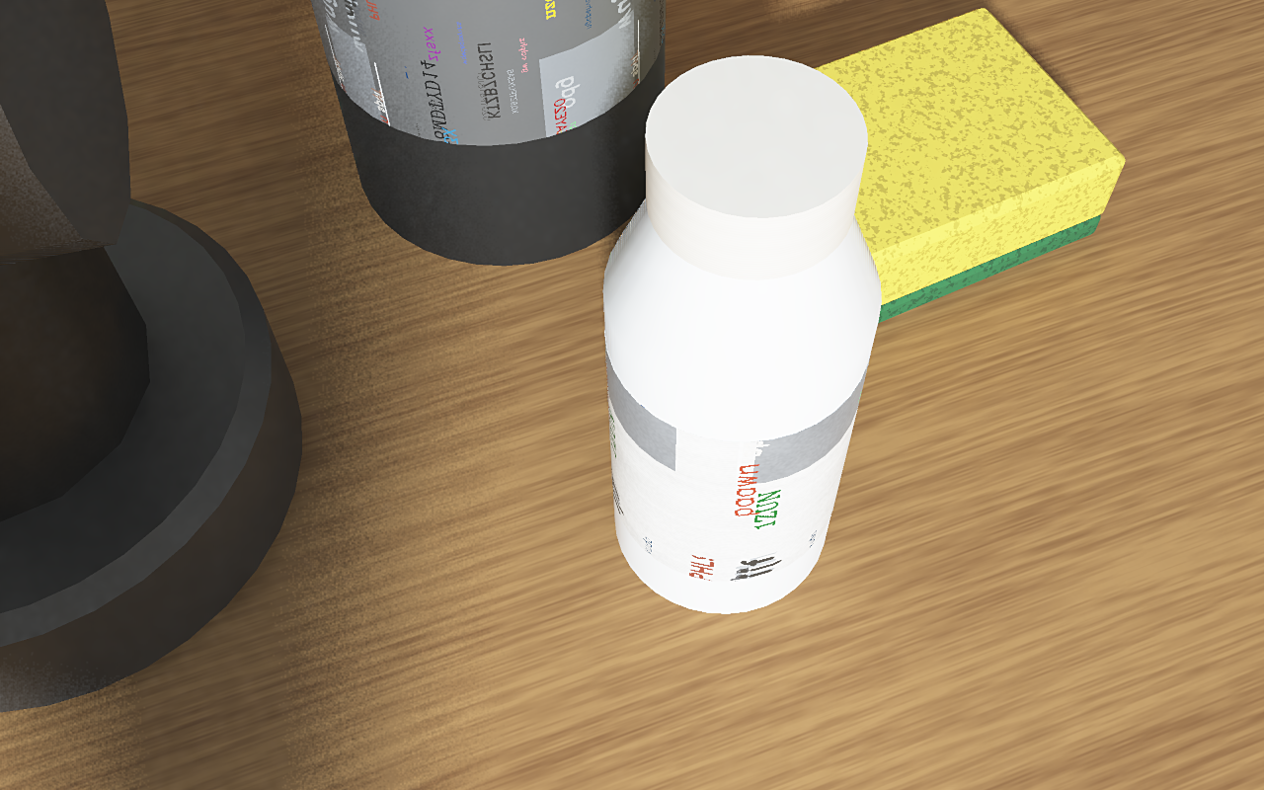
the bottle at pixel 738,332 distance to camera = 19 centimeters
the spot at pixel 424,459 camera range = 28 centimeters
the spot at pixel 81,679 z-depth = 24 centimeters
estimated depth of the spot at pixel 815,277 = 19 centimeters
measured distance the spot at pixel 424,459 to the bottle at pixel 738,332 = 11 centimeters
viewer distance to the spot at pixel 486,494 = 28 centimeters
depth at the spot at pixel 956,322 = 30 centimeters
